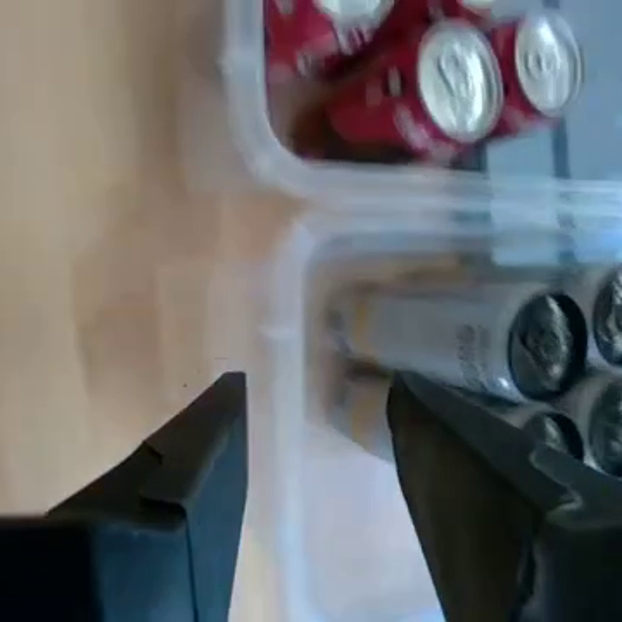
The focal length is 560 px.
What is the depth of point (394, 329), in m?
0.335
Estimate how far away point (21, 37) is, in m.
0.295
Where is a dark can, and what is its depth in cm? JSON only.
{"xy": [495, 337], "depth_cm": 26.5}
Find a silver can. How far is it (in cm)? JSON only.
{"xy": [612, 408], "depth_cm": 29.2}
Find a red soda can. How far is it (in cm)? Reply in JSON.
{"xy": [536, 45], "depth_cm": 28.9}
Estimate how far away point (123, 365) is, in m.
0.330
